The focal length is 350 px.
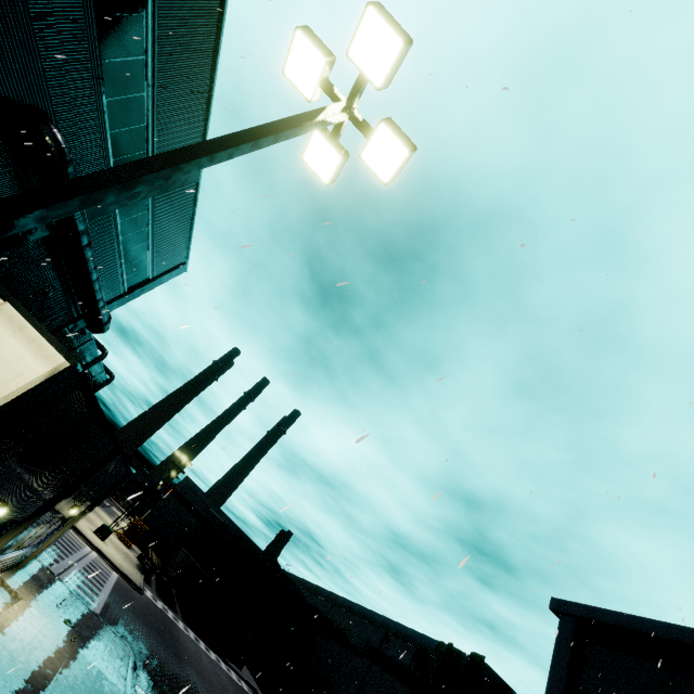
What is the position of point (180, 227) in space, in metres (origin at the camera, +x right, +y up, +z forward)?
(-9.13, 6.57, 19.03)

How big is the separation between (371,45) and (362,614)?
42.8m

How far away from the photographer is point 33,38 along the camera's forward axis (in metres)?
8.29

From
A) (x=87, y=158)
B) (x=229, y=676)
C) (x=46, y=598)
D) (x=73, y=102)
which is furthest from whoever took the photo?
(x=229, y=676)

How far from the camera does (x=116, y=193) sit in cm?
317

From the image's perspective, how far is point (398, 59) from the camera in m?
4.56

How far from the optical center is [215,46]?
11930mm

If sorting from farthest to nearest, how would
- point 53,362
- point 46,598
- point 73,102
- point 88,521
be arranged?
point 88,521
point 46,598
point 73,102
point 53,362

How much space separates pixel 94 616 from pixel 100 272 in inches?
645

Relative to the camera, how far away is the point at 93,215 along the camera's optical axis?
1358 centimetres

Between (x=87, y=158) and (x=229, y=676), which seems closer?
(x=87, y=158)

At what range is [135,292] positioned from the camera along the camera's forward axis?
20.4m

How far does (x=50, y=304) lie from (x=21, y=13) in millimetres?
11814

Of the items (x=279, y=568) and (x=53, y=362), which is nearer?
(x=53, y=362)

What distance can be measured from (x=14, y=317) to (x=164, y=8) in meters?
11.2

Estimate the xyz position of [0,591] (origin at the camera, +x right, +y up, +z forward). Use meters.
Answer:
(-11.97, -8.45, 11.99)

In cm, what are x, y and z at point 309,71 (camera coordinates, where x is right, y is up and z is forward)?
(-57, 421, 529)

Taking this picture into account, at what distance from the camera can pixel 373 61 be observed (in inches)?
186

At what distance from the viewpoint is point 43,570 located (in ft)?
52.4

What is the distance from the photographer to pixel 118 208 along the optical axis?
14.3 meters

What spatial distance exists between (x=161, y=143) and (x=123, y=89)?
8.61 ft

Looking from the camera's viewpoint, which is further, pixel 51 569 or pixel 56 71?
pixel 51 569

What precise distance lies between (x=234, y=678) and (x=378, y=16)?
45.9m
